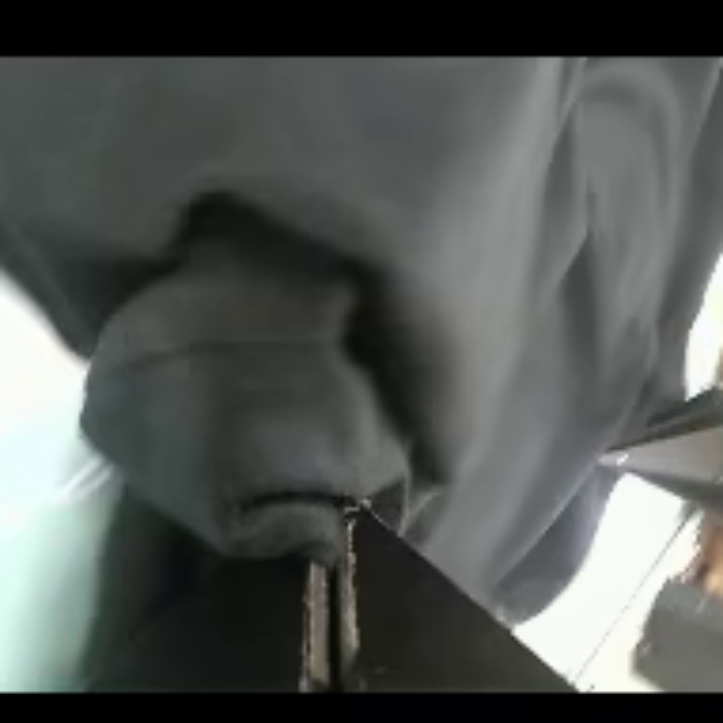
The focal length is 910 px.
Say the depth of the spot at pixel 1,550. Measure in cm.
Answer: Close to 19 cm.
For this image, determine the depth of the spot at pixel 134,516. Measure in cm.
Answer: It's about 22 cm away.
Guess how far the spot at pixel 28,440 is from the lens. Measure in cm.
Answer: 19 cm from the camera.
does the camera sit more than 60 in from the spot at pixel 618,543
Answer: no
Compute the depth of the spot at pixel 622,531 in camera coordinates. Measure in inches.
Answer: It's roughly 24 in from the lens.
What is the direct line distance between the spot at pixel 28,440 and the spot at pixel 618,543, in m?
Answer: They're about 0.50 m apart.
